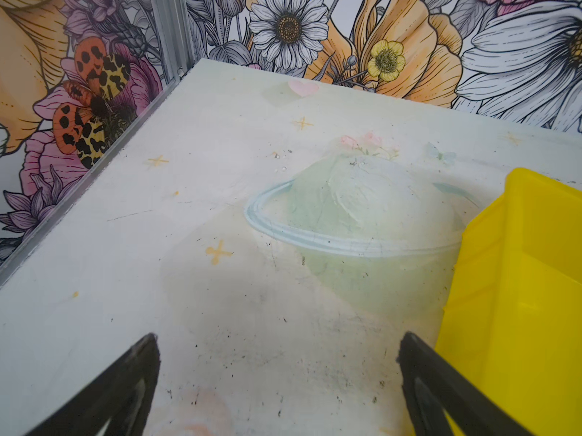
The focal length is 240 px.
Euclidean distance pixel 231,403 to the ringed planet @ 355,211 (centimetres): 19.8
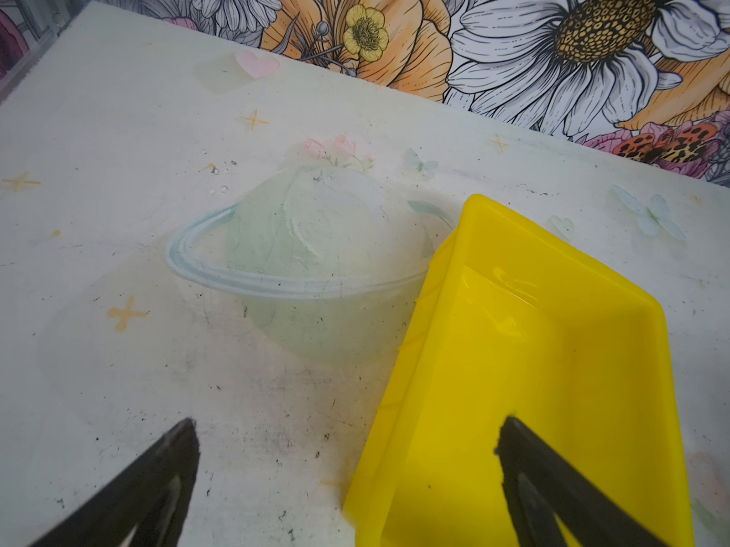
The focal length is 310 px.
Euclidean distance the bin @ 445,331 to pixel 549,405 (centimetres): 15.1
